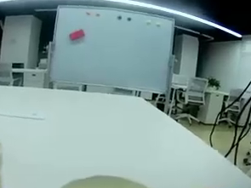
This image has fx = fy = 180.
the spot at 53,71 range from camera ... 127 cm.
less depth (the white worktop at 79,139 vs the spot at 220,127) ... The white worktop at 79,139.
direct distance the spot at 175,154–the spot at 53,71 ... 115 cm.
